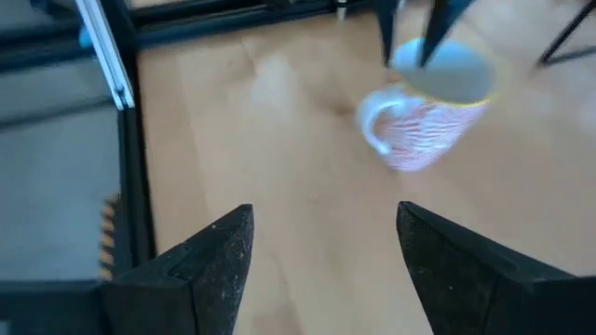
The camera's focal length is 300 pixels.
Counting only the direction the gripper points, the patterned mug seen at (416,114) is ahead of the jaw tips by 5.4 in.
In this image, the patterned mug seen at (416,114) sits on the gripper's right.
